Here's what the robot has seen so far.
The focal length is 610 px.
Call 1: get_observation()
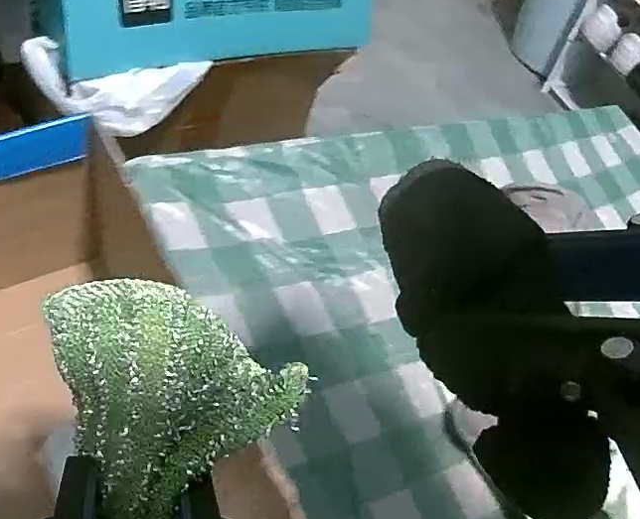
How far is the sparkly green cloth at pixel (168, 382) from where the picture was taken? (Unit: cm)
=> 10.8 centimetres.
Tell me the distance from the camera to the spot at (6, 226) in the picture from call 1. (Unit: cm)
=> 27.4 centimetres.
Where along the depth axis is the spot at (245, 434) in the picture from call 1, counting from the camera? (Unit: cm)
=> 10.7 centimetres.
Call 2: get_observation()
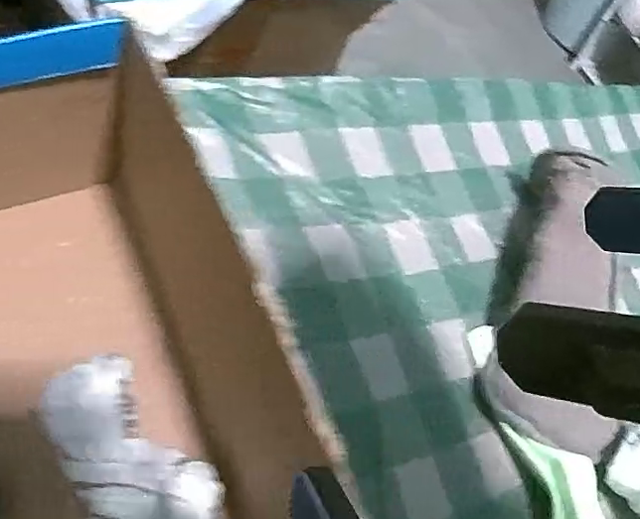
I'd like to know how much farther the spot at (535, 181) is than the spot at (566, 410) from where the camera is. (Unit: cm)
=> 9.3 centimetres.
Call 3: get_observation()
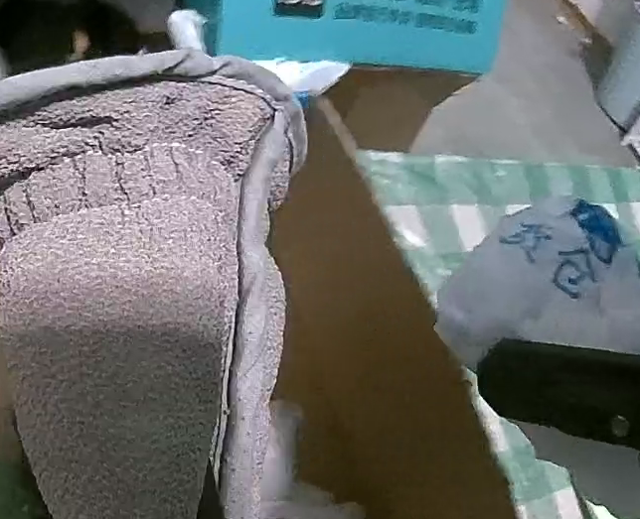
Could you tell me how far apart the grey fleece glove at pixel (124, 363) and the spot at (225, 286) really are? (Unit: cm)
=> 2.6 centimetres.
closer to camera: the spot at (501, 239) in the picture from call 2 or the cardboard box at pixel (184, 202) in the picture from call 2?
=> The cardboard box at pixel (184, 202) in the picture from call 2.
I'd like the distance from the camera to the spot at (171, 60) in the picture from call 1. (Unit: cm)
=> 54.1 centimetres.
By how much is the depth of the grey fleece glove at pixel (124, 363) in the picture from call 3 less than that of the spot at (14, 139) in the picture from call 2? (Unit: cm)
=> 15.8 centimetres.
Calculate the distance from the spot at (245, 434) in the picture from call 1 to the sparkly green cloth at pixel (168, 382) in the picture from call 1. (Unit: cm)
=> 1.7 centimetres.
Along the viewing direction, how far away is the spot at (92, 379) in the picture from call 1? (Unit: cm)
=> 10.8 centimetres.
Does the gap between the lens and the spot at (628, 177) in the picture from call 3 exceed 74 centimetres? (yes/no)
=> No.
